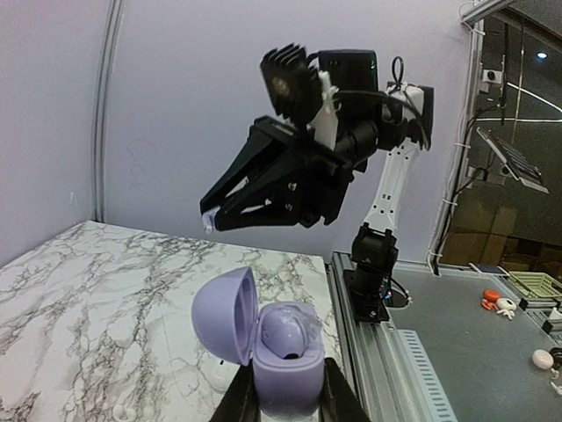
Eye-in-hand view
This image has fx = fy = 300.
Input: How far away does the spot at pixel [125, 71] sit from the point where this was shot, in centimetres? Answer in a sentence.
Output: The z-distance from the camera to the spot at pixel [125, 71] is 69.5 cm.
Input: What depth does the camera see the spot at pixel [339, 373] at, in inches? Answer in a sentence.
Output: The distance from the camera to the spot at pixel [339, 373] is 3.1 in.
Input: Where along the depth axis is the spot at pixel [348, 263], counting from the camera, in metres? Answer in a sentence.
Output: In camera coordinates, the spot at pixel [348, 263] has a depth of 0.748 m.
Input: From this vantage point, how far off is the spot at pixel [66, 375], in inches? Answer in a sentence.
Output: The distance from the camera to the spot at pixel [66, 375] is 10.6 in.
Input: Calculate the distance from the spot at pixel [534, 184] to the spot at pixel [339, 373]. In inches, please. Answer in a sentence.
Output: As the crow flies, the spot at pixel [534, 184] to the spot at pixel [339, 373] is 33.7 in.
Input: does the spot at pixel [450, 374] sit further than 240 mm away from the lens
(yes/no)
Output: yes
